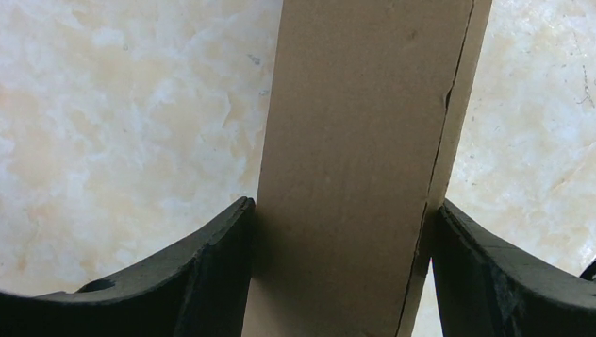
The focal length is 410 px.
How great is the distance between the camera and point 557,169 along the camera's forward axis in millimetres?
290

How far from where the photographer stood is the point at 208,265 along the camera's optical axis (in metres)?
0.095

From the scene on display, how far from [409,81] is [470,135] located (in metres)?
0.226

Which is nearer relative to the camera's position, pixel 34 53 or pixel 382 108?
pixel 382 108

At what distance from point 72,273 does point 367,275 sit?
0.347 meters

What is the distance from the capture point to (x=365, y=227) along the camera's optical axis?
10.5cm

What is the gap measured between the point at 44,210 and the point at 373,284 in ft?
1.131

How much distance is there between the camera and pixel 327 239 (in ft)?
0.371

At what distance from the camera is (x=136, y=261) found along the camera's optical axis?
1.187 feet

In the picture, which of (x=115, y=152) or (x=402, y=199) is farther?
(x=115, y=152)

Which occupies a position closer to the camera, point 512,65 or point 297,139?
point 297,139

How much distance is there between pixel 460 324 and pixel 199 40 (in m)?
0.271

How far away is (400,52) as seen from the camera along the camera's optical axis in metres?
0.094

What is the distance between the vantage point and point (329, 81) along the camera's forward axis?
0.352 ft

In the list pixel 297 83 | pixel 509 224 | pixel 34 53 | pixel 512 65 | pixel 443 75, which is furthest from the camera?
pixel 34 53

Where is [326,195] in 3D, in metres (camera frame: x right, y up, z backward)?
(0.008, -0.007, -0.112)

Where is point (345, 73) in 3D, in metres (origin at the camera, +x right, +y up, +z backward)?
(0.012, 0.025, -0.104)

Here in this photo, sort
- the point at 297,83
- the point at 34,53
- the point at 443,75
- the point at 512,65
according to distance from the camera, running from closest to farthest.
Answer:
the point at 443,75
the point at 297,83
the point at 512,65
the point at 34,53

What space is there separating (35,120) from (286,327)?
12.19 inches

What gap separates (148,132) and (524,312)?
312mm

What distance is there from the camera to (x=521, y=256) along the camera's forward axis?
8.8cm

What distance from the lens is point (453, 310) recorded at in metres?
0.108

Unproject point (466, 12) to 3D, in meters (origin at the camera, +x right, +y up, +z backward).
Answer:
(0.036, 0.034, -0.083)
